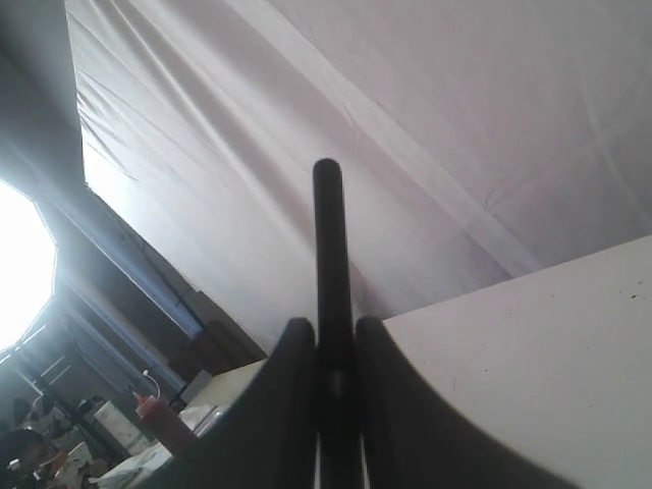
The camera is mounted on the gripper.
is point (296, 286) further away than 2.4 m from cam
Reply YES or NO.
NO.

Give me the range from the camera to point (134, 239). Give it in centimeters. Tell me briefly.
Point (134, 239) is at a depth of 275.6 cm.

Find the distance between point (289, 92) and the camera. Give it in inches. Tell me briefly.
In this image, the depth of point (289, 92) is roughly 31.6 in.

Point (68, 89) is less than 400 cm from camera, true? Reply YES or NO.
YES.

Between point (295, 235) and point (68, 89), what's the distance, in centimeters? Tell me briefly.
Between point (295, 235) and point (68, 89), the distance is 141.8 cm.

